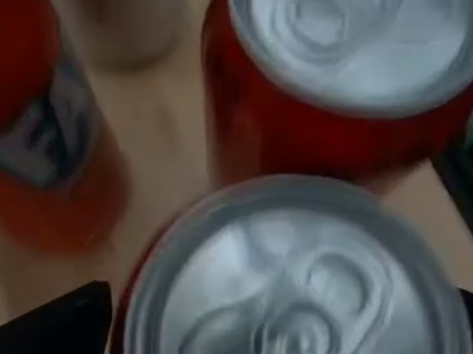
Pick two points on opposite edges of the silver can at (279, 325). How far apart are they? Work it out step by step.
Real size ≈ 5.6 cm
Edge pixels: (126, 325), (468, 325)
Apparent size = 468 - 126 = 342 px
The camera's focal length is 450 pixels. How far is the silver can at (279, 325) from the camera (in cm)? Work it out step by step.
Depth = focal length · real size / apparent size = 450 · 5.6 / 342 = 7.4 cm
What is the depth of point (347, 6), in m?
0.09
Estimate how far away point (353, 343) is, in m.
0.07
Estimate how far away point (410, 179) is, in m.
0.21
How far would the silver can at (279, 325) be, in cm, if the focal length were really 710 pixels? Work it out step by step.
Depth = focal length · real size / apparent size = 710 · 5.6 / 342 = 11.6 cm
